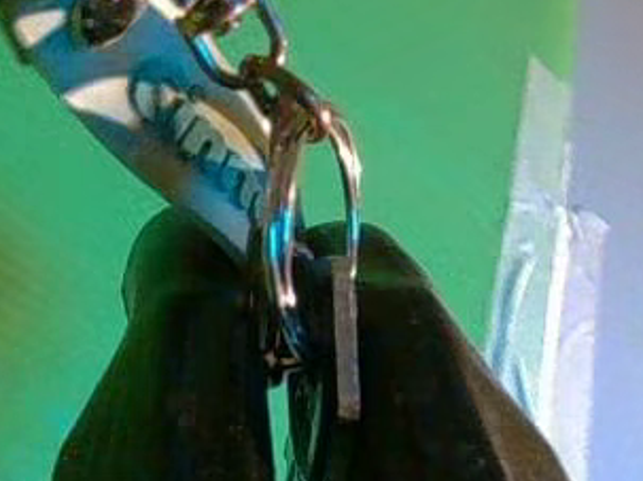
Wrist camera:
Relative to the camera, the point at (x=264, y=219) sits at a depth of 82 millimetres.
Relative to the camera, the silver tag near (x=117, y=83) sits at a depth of 78 millimetres.
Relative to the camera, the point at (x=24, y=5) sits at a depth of 72 millimetres.
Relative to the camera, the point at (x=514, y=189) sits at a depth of 261 millimetres.
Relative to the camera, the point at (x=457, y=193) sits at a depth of 237 millimetres.
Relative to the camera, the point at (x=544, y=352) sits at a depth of 249 millimetres.
